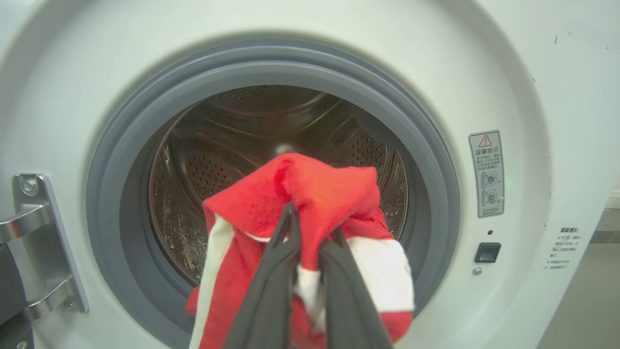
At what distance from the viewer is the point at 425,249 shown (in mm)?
247

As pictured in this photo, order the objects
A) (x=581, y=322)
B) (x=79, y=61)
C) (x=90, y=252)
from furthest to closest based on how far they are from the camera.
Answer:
(x=581, y=322), (x=90, y=252), (x=79, y=61)

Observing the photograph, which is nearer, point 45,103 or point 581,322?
point 45,103

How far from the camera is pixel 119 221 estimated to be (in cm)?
20.9

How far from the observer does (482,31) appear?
6.51 inches

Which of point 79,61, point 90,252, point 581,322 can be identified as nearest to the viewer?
point 79,61

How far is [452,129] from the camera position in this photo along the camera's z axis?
20.1 centimetres

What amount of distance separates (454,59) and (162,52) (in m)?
0.20

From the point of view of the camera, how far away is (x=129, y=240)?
228 mm

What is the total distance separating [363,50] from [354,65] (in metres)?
0.01

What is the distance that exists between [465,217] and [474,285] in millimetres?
84

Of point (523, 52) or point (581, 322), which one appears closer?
point (523, 52)

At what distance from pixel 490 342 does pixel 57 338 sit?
1.442 feet

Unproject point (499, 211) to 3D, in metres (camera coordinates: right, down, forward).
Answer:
(0.172, 0.034, 0.234)

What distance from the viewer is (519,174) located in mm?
219

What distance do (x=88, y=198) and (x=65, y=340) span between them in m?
0.17

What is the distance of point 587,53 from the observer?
17.0 centimetres

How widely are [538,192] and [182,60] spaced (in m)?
0.30

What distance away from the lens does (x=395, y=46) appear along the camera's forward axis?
17.3cm

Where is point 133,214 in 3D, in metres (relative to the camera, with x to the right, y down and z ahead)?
(-0.160, 0.037, 0.230)

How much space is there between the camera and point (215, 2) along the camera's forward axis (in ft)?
0.51

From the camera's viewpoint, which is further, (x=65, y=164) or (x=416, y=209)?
(x=416, y=209)

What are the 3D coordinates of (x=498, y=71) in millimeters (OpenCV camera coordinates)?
(135, -73, 181)
